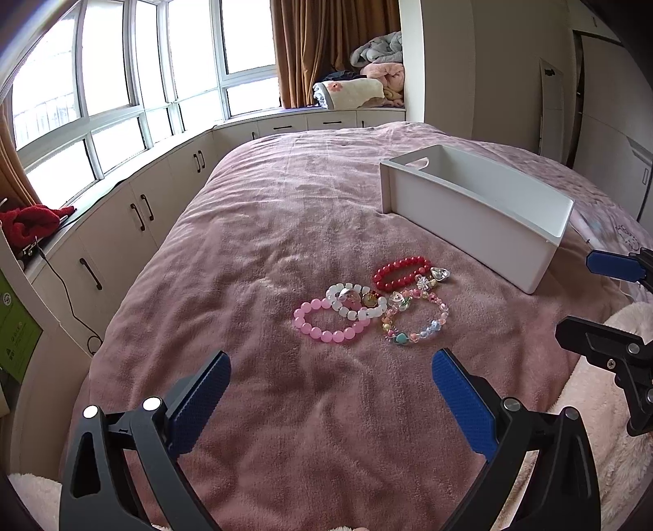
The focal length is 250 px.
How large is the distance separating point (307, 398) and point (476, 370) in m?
0.168

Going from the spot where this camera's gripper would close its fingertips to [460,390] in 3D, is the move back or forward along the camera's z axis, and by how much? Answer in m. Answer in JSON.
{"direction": "back", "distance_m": 0.048}

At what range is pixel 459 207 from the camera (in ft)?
0.969

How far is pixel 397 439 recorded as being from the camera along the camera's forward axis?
17.4cm

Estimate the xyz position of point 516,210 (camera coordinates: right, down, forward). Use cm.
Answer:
(33.4, -12.9, 34.4)

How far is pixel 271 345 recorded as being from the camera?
0.807 ft

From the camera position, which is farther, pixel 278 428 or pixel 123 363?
pixel 123 363

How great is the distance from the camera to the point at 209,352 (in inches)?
9.37

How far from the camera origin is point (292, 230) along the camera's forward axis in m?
0.379

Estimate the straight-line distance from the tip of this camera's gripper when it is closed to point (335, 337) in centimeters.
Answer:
12.3

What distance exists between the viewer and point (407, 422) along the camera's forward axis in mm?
184

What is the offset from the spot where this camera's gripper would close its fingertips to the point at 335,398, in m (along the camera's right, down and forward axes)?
(0.006, 0.071, 0.079)

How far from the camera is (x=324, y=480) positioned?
15.5cm

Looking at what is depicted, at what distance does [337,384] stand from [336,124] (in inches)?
71.51

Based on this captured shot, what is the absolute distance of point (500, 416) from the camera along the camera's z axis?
6.2cm

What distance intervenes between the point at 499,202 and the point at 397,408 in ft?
1.320

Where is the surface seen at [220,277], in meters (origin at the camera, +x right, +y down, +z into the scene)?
(-0.144, -0.005, 0.312)

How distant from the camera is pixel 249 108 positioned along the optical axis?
188.4 centimetres

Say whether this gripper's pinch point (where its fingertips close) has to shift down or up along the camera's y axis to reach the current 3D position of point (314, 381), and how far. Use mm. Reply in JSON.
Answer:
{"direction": "down", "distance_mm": 59}

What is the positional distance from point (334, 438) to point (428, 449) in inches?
3.22

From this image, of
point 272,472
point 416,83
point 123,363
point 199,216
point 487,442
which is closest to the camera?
point 487,442

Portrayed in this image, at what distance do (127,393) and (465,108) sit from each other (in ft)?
6.417

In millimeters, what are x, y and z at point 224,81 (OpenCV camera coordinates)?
(-966, -1840, 1607)

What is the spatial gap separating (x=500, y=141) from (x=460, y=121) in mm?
445

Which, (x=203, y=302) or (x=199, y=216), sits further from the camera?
(x=199, y=216)

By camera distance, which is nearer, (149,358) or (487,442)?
(487,442)

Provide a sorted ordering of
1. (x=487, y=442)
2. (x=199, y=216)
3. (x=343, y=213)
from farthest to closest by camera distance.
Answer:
(x=199, y=216), (x=343, y=213), (x=487, y=442)
